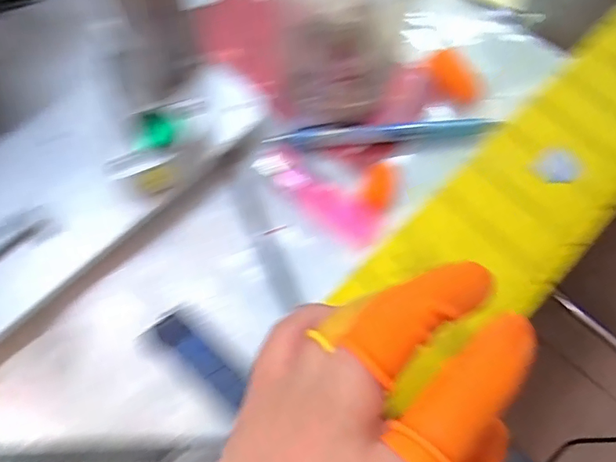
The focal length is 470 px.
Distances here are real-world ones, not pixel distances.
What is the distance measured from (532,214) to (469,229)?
0.039 m

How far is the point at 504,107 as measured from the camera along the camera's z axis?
1.040 feet

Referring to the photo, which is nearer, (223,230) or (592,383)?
(223,230)

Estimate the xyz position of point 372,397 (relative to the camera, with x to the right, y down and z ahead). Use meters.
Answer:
(0.017, 0.043, 0.121)

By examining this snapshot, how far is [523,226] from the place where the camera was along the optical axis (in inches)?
10.82

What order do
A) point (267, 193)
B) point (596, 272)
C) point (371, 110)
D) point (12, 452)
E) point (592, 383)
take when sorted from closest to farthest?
point (12, 452) < point (267, 193) < point (371, 110) < point (592, 383) < point (596, 272)

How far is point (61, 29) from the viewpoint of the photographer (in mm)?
270

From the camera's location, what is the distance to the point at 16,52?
0.266 metres

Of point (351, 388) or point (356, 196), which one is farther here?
point (356, 196)

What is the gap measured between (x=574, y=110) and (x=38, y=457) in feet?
1.214

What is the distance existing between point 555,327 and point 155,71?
0.932 metres

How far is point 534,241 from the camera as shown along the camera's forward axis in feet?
0.897

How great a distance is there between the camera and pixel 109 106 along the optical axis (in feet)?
0.877

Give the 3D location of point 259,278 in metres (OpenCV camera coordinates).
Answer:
(-0.027, 0.027, 0.266)

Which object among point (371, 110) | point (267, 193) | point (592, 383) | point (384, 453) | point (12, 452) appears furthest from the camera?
point (592, 383)

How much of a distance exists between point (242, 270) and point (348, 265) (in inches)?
2.35

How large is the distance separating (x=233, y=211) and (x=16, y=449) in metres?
0.155

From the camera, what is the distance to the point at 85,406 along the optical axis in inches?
9.07

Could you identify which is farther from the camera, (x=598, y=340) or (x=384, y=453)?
(x=598, y=340)

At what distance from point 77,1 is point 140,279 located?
0.163 m

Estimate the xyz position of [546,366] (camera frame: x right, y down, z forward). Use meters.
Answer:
(0.470, 0.267, 0.936)

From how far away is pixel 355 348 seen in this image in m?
0.124

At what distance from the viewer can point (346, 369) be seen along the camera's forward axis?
123 mm
